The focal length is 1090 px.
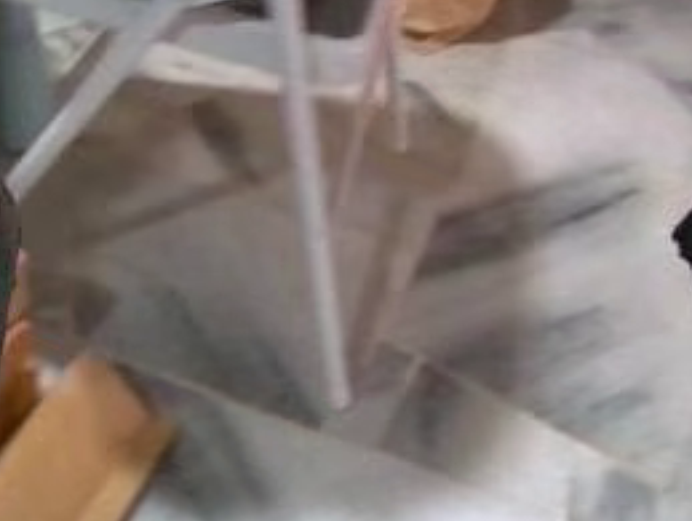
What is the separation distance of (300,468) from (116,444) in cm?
17.2

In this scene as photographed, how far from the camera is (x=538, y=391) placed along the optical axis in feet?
3.684

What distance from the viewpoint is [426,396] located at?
109.7 centimetres

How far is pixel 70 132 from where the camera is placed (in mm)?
874

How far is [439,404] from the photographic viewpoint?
109.1cm

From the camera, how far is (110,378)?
0.977 metres

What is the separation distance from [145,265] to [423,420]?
335mm

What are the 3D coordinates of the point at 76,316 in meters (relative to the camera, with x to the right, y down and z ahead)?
(-0.275, 0.056, 1.100)

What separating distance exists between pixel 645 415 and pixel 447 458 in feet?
0.715

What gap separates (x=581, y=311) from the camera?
3.976 feet

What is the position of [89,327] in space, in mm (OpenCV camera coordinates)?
(-259, 66, 1091)

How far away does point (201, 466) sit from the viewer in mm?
1000

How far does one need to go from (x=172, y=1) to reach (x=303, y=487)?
0.462 metres

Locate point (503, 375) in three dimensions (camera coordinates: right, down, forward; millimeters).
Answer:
(158, 114, 1133)

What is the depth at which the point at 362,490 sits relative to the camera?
1009 millimetres

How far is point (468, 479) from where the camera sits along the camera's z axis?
1.038m
